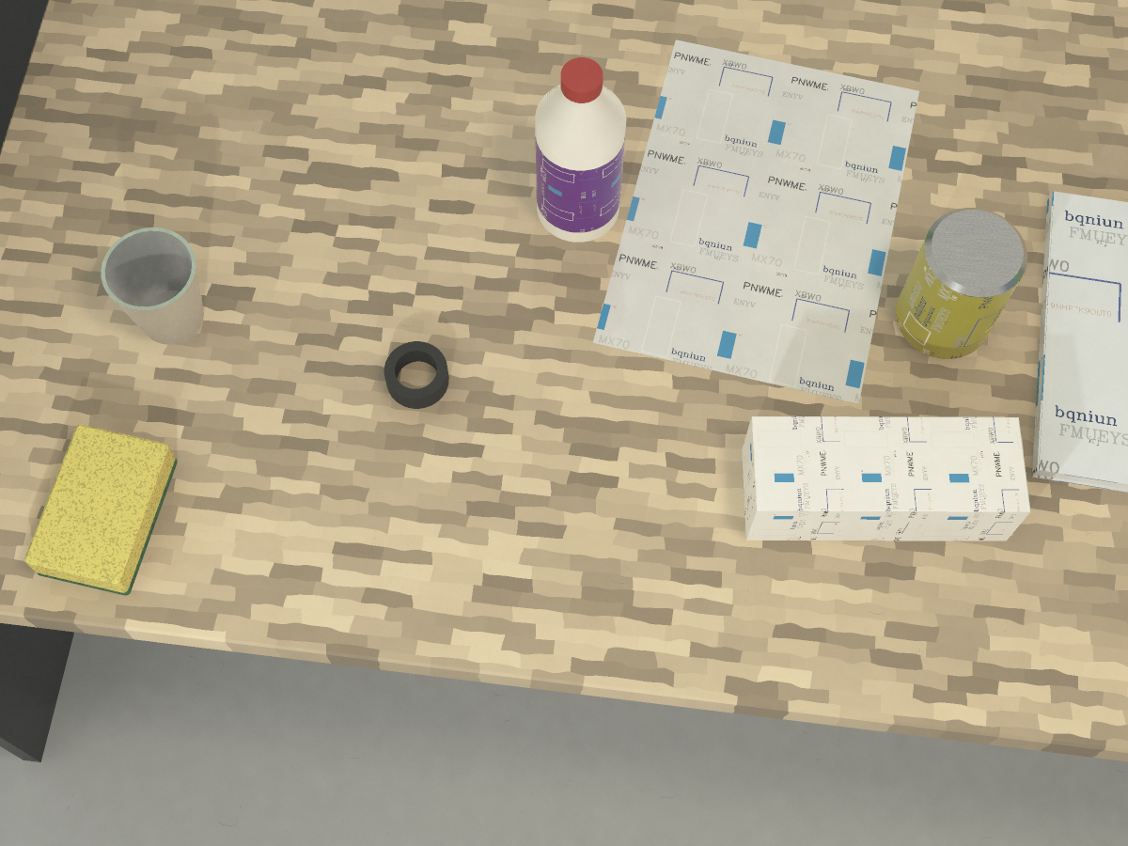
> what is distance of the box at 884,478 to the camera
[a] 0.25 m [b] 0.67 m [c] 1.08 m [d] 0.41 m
c
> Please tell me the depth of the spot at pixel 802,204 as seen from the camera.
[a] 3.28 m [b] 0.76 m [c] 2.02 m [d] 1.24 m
d
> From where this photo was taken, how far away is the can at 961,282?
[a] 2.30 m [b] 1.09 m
b
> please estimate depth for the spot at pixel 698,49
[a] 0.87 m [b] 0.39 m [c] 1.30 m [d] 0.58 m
c
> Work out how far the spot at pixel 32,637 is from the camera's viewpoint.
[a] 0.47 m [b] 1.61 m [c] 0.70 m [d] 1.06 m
b
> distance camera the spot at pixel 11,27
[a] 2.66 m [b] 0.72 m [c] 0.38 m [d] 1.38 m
d
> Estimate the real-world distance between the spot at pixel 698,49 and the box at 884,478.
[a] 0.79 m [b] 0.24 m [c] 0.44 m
c
